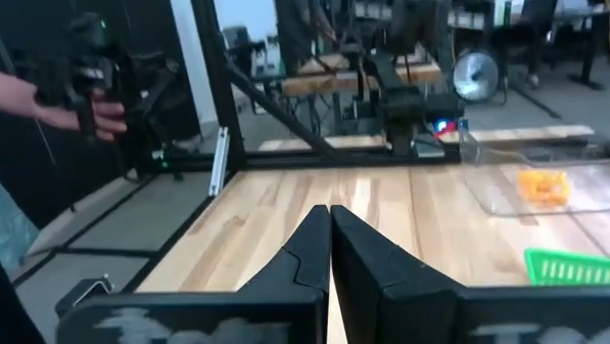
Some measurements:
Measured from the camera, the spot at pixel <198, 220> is 59 centimetres away.
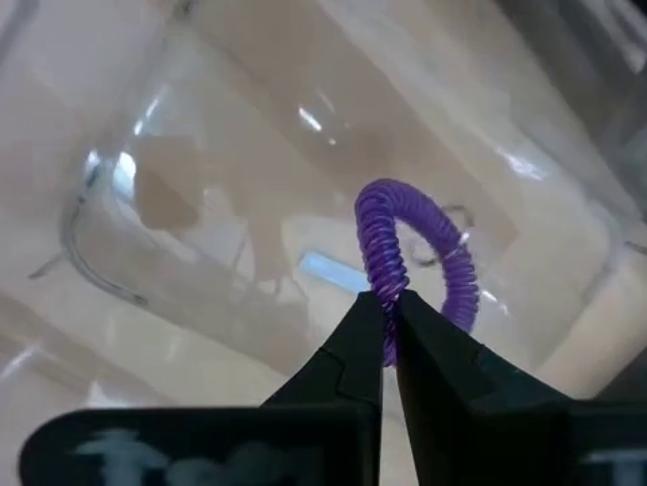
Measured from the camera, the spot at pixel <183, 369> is 20 centimetres away.
